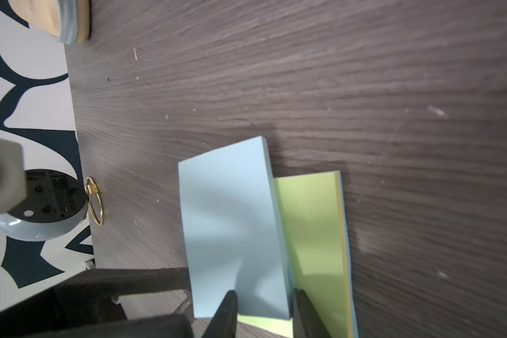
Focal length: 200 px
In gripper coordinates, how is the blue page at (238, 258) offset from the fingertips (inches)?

0.6 in left, 0.7 in up and 0.3 in forward

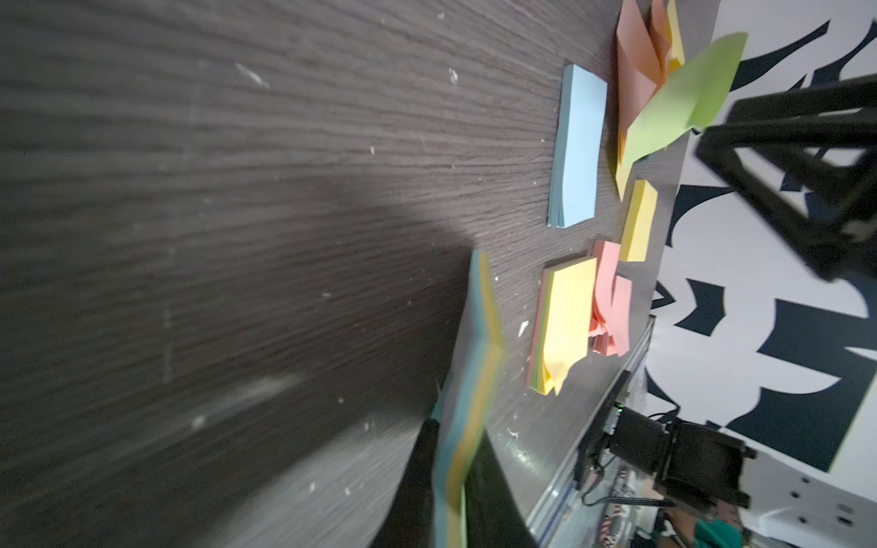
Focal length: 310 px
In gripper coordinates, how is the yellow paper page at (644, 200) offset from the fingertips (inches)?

7.8 in right, 0.1 in up and 9.4 in forward

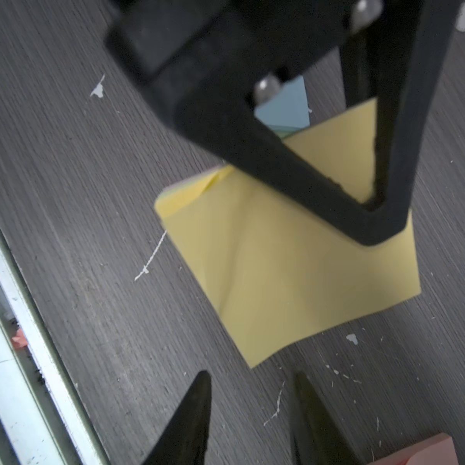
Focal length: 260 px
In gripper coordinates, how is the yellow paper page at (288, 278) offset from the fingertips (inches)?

0.5 in right, 1.2 in up and 0.8 in forward

